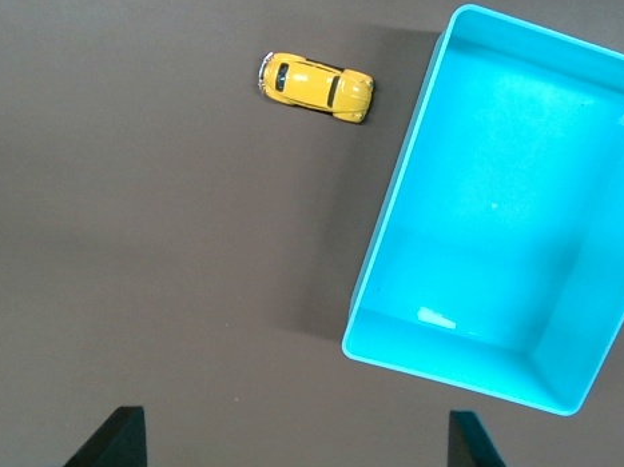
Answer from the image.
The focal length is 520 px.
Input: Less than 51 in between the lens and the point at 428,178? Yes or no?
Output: Yes
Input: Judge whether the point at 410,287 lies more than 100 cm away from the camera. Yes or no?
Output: No
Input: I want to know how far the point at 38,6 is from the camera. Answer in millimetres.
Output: About 514 mm
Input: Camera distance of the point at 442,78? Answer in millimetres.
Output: About 509 mm
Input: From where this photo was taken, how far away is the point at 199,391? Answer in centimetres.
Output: About 61.6 cm
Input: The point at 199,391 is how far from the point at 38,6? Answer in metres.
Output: About 0.444 m
